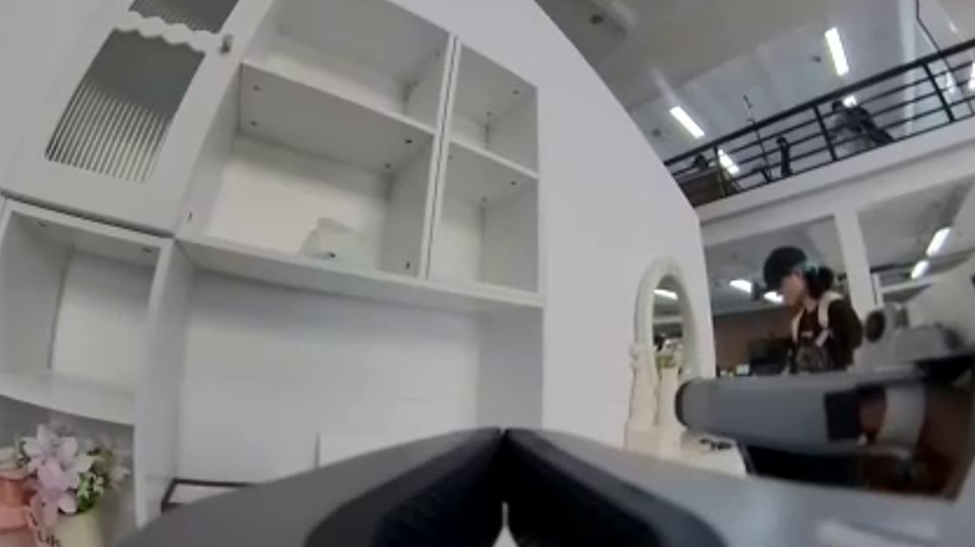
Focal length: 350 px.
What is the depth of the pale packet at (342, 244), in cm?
61.7
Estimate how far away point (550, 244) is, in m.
1.20
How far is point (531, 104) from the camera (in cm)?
95.1
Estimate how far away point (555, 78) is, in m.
1.47
